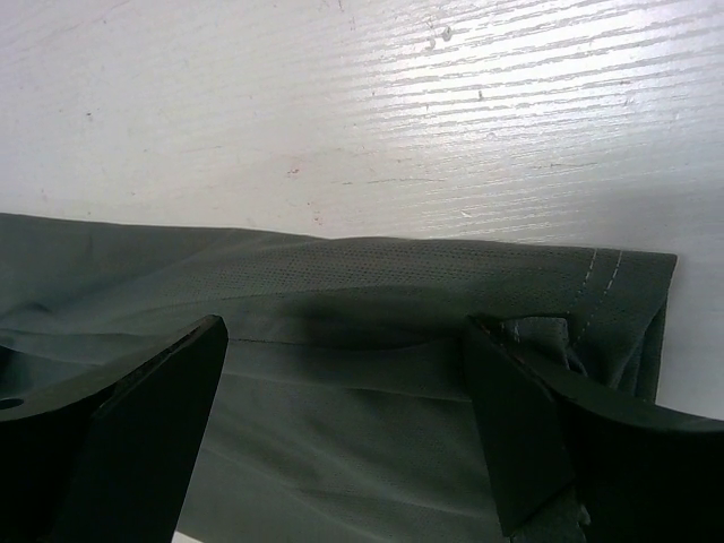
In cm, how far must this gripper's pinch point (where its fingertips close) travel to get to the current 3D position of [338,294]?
3.4

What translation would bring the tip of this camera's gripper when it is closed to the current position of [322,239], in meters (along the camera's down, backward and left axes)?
(-0.033, -0.033, 0.010)

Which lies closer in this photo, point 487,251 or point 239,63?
point 487,251

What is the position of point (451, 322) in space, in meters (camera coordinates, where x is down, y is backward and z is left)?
(0.017, -0.166, -0.033)

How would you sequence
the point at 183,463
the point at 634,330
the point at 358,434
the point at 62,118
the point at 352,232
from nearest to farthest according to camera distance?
the point at 183,463 < the point at 634,330 < the point at 352,232 < the point at 358,434 < the point at 62,118

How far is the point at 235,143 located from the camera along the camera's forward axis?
190 mm

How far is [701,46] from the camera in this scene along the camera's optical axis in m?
0.116

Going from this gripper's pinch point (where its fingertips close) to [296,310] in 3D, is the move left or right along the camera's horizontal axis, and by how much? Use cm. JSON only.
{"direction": "left", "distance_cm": 2.2}

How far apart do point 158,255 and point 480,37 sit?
0.582 ft

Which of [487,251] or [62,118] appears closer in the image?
[487,251]

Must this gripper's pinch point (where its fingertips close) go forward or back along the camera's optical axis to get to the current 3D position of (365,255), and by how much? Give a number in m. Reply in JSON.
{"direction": "forward", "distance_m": 0.023}

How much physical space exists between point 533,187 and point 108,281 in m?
0.228

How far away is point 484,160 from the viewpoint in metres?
0.147

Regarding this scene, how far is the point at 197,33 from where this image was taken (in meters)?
0.184

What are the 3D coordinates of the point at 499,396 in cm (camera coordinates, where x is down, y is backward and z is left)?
(3.0, -11.3, -3.5)

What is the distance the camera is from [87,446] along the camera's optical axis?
7.5cm

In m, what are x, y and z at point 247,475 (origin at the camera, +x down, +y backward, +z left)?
(0.110, -0.245, 0.064)

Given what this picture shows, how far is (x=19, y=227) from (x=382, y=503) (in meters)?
0.272

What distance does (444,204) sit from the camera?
0.515ft

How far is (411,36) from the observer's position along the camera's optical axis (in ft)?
0.483

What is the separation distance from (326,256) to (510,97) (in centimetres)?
8.8

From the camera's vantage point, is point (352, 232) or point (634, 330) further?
point (352, 232)

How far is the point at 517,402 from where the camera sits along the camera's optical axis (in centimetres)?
10.0

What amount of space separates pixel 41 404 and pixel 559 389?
0.093m

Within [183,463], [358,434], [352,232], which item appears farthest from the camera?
[358,434]

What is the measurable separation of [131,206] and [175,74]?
0.241ft

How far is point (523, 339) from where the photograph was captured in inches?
5.87
